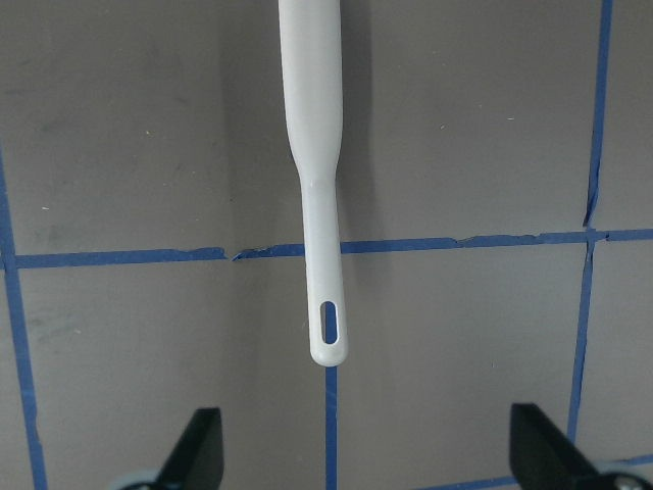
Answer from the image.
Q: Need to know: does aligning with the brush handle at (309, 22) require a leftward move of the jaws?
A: yes
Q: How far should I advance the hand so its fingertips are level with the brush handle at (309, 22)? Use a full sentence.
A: Ignoring sideways offset, the brush handle at (309, 22) is ahead of the fingertips along the approach axis by 6.1in.
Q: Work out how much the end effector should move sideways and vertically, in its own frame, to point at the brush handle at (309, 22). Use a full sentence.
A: The sideways and vertical offset from the gripper's axis to the brush handle at (309, 22) is 1.0in to the left and 7.2in up.
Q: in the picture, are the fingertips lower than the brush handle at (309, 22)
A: Yes.
